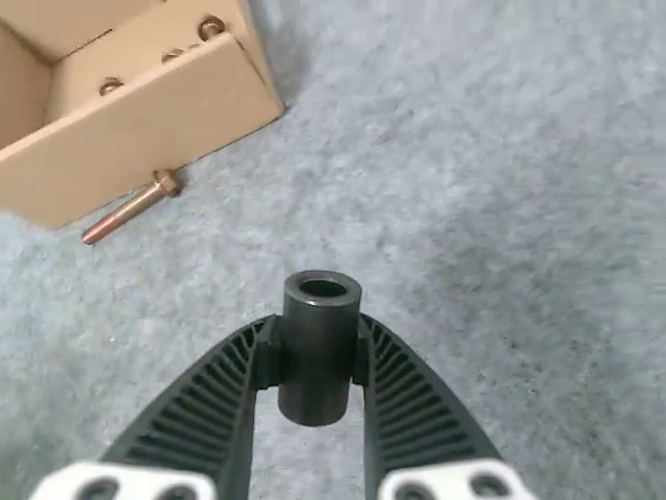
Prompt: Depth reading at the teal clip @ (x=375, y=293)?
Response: I don't see a teal clip.

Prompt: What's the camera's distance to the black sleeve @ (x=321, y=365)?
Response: 11.8 centimeters.

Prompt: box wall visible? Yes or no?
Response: Yes.

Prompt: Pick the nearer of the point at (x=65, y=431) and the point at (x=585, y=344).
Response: It looks like the point at (x=585, y=344) is nearer.

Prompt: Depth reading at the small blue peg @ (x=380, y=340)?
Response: I can't answer that: there isn't a small blue peg in the photo.

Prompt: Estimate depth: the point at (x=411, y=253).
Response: Looks like 24.2 centimeters.

